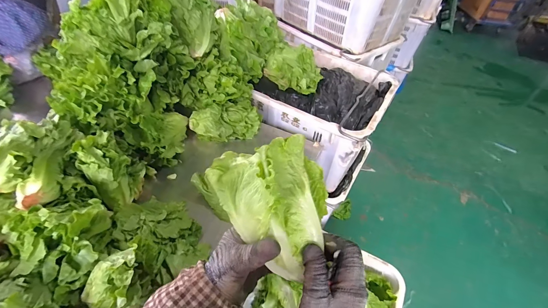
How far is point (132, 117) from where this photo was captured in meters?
0.687

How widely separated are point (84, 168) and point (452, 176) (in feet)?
7.647

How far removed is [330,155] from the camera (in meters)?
0.940

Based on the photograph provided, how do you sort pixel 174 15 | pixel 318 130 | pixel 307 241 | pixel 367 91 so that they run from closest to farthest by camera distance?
pixel 307 241 → pixel 174 15 → pixel 318 130 → pixel 367 91

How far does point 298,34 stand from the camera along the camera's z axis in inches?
56.78

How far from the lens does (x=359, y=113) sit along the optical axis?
3.100ft

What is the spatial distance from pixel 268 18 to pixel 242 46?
0.766 ft

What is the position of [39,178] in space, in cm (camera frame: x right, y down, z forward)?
(-45.2, 4.7, 51.6)

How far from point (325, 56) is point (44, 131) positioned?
106.1 cm

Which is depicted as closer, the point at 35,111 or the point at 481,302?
the point at 35,111

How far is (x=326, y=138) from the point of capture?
2.946 ft

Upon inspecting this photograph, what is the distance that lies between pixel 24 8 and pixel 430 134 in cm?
256.8

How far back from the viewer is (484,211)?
5.899 ft

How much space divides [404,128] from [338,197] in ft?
5.245

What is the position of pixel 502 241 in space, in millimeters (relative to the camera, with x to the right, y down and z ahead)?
(1412, 545, 1660)

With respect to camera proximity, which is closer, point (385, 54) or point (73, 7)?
point (73, 7)

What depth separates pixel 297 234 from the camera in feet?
0.943

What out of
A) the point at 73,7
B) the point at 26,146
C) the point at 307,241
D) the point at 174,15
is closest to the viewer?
the point at 307,241

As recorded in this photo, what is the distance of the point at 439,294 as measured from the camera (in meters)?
1.403

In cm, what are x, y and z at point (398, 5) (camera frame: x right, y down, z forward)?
(55.6, -66.3, 120.0)

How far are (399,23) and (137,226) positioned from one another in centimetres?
142.9

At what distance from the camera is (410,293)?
138.1 centimetres

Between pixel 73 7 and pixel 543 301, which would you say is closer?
pixel 73 7
